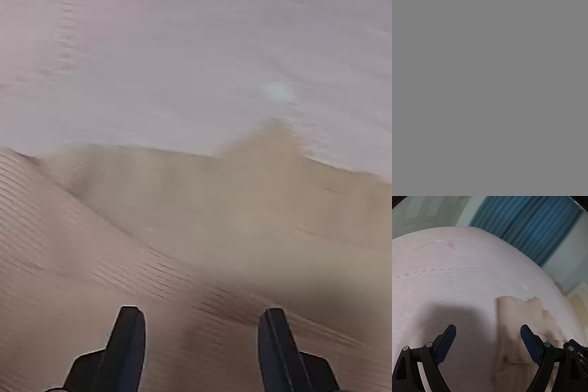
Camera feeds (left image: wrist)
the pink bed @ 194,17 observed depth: 47.8 centimetres
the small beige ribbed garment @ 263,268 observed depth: 22.7 centimetres
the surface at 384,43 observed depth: 49.0 centimetres
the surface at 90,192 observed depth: 25.6 centimetres
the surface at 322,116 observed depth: 35.0 centimetres
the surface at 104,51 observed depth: 40.5 centimetres
